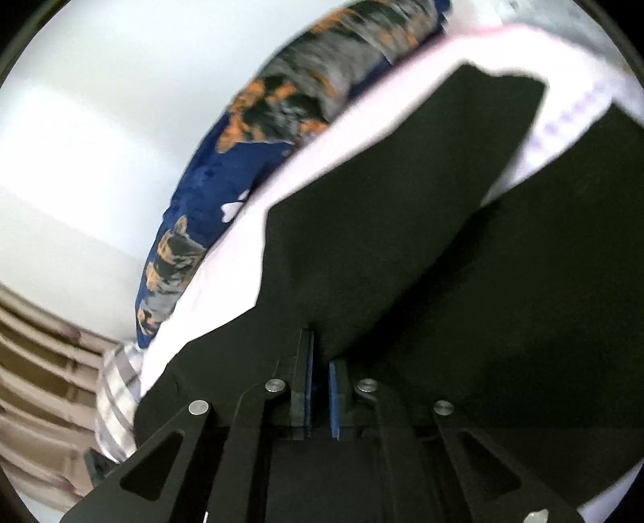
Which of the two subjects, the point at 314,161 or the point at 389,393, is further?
the point at 314,161

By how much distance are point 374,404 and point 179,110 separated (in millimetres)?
530

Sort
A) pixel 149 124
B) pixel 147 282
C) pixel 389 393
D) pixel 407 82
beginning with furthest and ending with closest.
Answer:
pixel 147 282, pixel 149 124, pixel 407 82, pixel 389 393

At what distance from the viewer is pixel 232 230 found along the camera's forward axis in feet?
1.348

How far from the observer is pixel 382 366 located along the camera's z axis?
114 millimetres

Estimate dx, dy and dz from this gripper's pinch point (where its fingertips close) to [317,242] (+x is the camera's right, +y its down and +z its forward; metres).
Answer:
(-0.002, -0.054, 0.019)

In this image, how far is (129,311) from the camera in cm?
76.6

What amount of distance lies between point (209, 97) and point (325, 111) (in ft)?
0.782

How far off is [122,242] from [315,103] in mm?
623

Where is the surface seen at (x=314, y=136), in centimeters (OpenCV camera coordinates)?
(-0.8, -20.2, 33.1)

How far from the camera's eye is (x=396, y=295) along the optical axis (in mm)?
119

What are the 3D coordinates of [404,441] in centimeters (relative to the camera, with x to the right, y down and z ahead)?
(2.3, 4.5, 5.2)

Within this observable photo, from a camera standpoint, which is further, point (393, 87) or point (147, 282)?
point (147, 282)

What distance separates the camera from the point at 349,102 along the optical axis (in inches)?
11.76

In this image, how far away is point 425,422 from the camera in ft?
0.200

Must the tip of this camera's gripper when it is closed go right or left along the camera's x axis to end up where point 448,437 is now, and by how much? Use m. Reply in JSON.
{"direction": "right", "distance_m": 0.035}

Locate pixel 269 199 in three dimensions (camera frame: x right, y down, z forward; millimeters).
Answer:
(-73, -107, 350)

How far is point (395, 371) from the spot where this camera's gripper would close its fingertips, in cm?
4.2

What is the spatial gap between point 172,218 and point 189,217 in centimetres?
6.1

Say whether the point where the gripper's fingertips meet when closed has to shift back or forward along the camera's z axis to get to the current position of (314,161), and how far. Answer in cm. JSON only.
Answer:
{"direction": "forward", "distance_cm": 17.3}

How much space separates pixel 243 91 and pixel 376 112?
7.62 inches

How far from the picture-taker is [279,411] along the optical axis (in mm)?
71

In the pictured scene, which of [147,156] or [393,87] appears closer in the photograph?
[393,87]

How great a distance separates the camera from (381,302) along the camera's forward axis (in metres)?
0.120

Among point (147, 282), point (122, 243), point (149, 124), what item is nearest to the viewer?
point (149, 124)

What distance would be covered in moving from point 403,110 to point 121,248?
75.0 centimetres

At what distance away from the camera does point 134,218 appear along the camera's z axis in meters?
0.496
